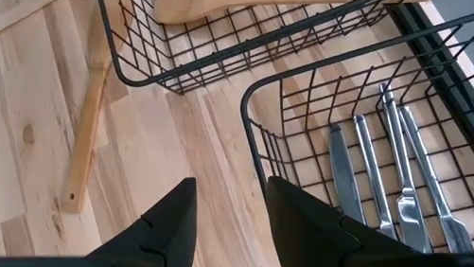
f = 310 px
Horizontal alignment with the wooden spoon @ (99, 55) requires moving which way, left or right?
Left.
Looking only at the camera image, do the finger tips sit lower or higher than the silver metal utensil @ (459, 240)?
Higher.
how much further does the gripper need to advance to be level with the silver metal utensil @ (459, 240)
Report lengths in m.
0.132 metres.
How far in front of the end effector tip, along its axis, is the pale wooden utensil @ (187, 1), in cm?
31.3 centimetres.
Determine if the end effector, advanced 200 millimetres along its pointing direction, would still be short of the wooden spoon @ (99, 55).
Yes.
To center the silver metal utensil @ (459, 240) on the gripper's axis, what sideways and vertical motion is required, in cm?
Right by 22.3 centimetres, down by 13.4 centimetres.
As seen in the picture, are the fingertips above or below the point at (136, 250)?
Above.
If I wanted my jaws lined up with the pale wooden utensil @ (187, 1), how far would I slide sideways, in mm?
Left by 35 millimetres.
